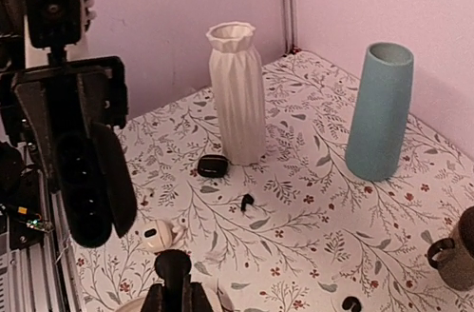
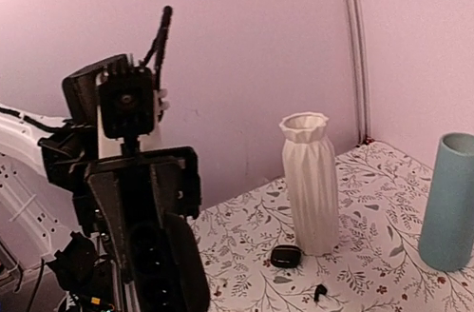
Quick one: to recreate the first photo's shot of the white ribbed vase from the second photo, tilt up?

no

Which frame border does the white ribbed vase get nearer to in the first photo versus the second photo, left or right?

left

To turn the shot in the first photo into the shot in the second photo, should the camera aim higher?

yes

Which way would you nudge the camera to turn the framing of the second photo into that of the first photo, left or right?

right

